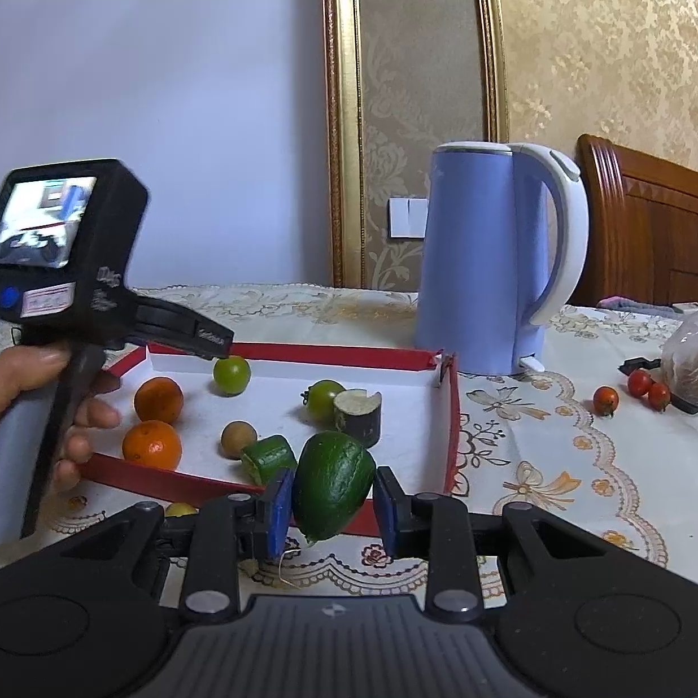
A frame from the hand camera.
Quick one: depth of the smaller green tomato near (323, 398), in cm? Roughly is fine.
Close to 32 cm.
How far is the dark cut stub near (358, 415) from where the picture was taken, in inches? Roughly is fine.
It's 11 in away.
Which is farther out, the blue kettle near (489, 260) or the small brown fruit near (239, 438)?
The blue kettle, it's more distant.
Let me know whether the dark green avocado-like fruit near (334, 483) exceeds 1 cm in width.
yes
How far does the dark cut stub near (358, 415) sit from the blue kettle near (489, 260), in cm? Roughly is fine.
Straight line: 20 cm.
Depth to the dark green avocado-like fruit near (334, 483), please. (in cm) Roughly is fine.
Somewhere near 13 cm.
